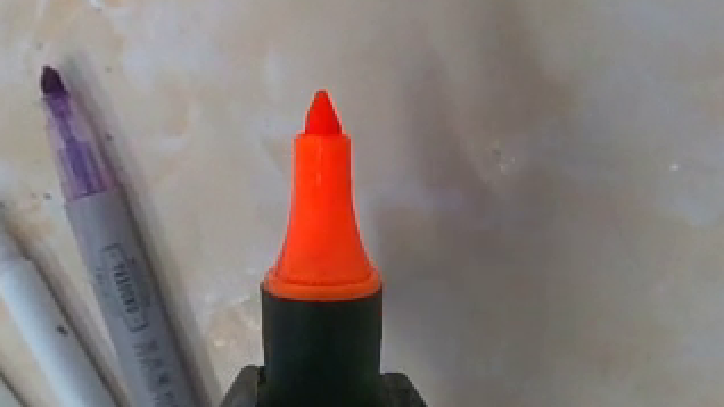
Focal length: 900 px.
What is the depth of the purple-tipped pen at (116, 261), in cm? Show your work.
Actual size ≈ 1.1 cm
Edge pixels: (88, 271), (144, 252)
Apparent size = √((144 − 88)² + (271 − 252)²) = 59 px
Distance = focal length × actual size / apparent size = 900 × 1.1 / 59 = 16.8 cm
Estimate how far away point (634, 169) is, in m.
0.144
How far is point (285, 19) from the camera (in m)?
0.158
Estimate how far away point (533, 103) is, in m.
0.147
